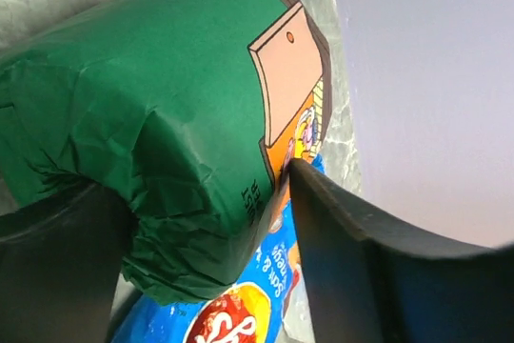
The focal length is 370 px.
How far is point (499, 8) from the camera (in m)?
0.458
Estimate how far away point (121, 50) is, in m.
0.100
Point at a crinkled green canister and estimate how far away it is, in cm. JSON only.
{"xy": [152, 118], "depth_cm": 9.5}
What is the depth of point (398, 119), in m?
0.609
